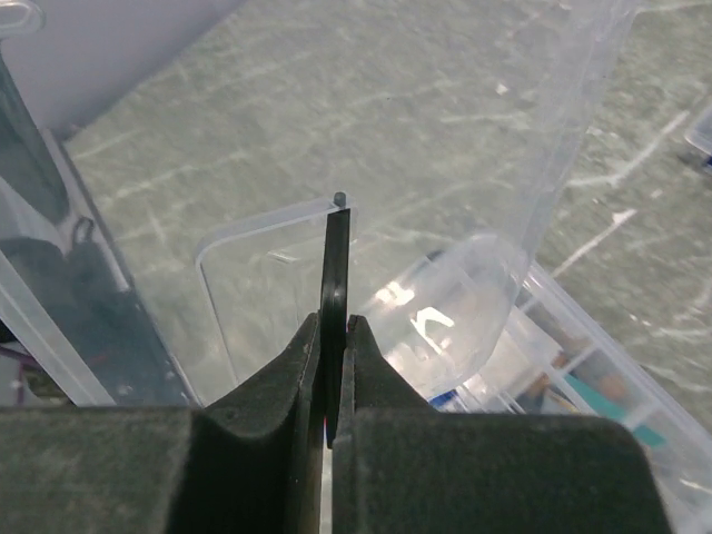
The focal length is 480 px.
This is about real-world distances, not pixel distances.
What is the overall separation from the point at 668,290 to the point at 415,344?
0.24 meters

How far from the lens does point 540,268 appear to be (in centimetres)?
31.2

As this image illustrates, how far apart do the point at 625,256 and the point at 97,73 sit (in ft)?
2.11

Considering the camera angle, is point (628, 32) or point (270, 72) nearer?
point (628, 32)

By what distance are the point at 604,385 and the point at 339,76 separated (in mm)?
423

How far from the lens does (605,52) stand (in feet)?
1.58

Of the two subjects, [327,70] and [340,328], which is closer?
[340,328]

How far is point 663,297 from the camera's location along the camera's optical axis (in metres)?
0.41

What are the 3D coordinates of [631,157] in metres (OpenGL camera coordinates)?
(0.257, 0.102, -0.446)

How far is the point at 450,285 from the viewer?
323 millimetres

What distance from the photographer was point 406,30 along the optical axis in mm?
545

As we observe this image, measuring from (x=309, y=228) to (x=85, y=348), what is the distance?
249 millimetres

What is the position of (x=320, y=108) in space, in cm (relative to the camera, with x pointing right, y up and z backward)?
(-3.9, 17.8, -54.1)

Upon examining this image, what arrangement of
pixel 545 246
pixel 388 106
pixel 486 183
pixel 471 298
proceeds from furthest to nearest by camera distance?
pixel 388 106, pixel 486 183, pixel 545 246, pixel 471 298

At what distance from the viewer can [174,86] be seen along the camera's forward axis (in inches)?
23.69

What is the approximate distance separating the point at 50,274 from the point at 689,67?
25.24 inches

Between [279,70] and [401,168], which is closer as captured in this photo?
[401,168]

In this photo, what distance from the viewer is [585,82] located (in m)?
0.48

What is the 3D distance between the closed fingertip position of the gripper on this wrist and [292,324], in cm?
33.2

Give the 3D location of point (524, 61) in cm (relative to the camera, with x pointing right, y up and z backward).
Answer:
(17.6, 21.4, -50.0)

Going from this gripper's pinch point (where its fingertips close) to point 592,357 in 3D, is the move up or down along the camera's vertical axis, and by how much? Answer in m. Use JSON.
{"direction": "down", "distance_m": 0.037}

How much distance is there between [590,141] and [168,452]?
1.663ft

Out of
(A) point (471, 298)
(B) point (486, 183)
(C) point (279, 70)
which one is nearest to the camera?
(A) point (471, 298)

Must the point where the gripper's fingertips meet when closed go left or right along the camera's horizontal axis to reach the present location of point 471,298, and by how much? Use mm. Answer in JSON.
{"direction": "right", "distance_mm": 81}

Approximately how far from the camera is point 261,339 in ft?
1.56

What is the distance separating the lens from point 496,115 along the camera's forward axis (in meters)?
0.49

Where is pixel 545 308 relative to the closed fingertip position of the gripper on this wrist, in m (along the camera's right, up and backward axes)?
(0.125, -0.008, -0.153)
